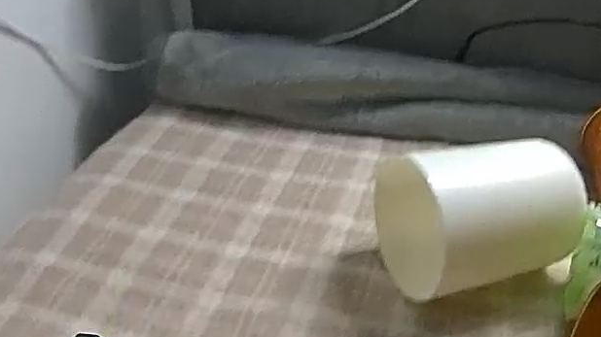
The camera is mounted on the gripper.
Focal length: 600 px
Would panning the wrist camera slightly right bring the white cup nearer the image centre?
yes
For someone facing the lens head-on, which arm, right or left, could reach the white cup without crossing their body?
left
